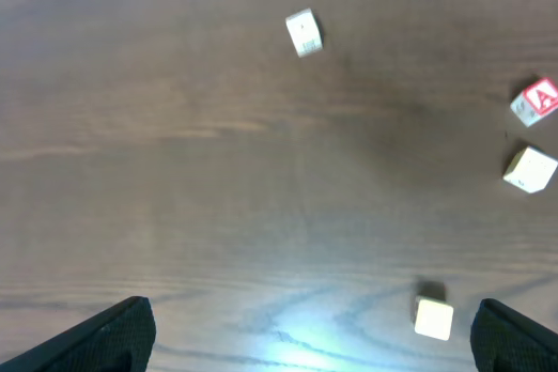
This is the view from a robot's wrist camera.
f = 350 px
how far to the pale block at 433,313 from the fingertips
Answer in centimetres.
26.3
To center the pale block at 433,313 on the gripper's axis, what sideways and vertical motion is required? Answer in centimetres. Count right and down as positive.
[11.5, 16.8]
